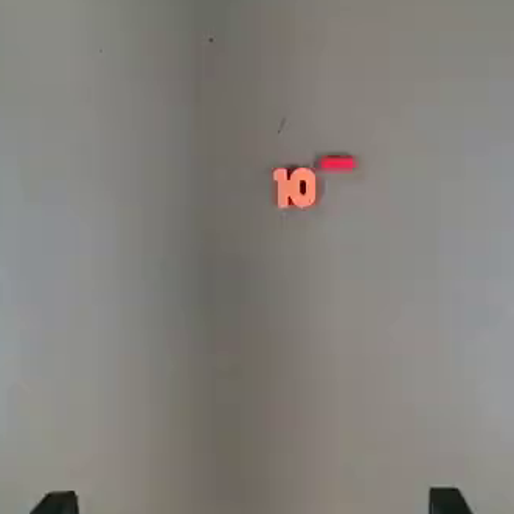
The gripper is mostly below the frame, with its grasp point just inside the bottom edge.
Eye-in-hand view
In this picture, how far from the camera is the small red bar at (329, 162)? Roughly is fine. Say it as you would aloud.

five hundred seventy millimetres

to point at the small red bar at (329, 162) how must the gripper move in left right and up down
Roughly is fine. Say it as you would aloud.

right forty-two millimetres / up one hundred nineteen millimetres

